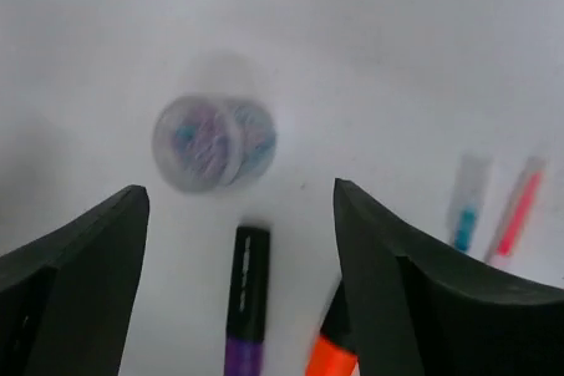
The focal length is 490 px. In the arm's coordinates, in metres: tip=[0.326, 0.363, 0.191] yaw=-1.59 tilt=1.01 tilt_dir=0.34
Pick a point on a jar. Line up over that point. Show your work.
Jar: at (214, 142)
Going straight down, the gripper lands at: (381, 170)
Error right in the image ≈ -0.081 m
Error up in the image ≈ 0.017 m
Image right, in the arm's axes = (cos(yaw), sin(yaw)) = (cos(-1.59), sin(-1.59)) = (-0.019, -1.000)
Image up, in the arm's axes = (-sin(yaw), cos(yaw)) = (1.000, -0.019)
Move = error right × image right + error up × image up = -0.081 × (-0.019, -1.000) + 0.017 × (1.000, -0.019) = (0.019, 0.081) m
Target = tip + move = (0.326, 0.363) + (0.019, 0.081) = (0.345, 0.444) m
Distance to move = √(0.019² + 0.081²) = 0.083 m
Lined up already (within 0.02 m)? 0.083 ≥ 0.02, so no
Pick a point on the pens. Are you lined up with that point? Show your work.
Pens: at (467, 201)
Going straight down, the gripper lands at: (381, 170)
Error right in the image ≈ 0.045 m
Error up in the image ≈ -0.016 m
Image right, in the arm's axes = (cos(yaw), sin(yaw)) = (cos(-1.59), sin(-1.59)) = (-0.019, -1.000)
Image up, in the arm's axes = (-sin(yaw), cos(yaw)) = (1.000, -0.019)
Move = error right × image right + error up × image up = 0.045 × (-0.019, -1.000) + (-0.016) × (1.000, -0.019) = (-0.017, -0.045) m
Target = tip + move = (0.326, 0.363) + (-0.017, -0.045) = (0.309, 0.318) m
Distance to move = √((-0.017)² + (-0.045)²) = 0.048 m
Lined up (within 0.02 m)? 0.048 ≥ 0.02, so no
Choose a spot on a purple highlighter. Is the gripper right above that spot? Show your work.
Purple highlighter: at (248, 321)
Going straight down, the gripper lands at: (381, 170)
Error right in the image ≈ -0.086 m
Error up in the image ≈ -0.098 m
Image right, in the arm's axes = (cos(yaw), sin(yaw)) = (cos(-1.59), sin(-1.59)) = (-0.019, -1.000)
Image up, in the arm's axes = (-sin(yaw), cos(yaw)) = (1.000, -0.019)
Move = error right × image right + error up × image up = -0.086 × (-0.019, -1.000) + (-0.098) × (1.000, -0.019) = (-0.096, 0.088) m
Target = tip + move = (0.326, 0.363) + (-0.096, 0.088) = (0.230, 0.451) m
Distance to move = √((-0.096)² + 0.088²) = 0.130 m
Lined up (within 0.02 m)? 0.130 ≥ 0.02, so no
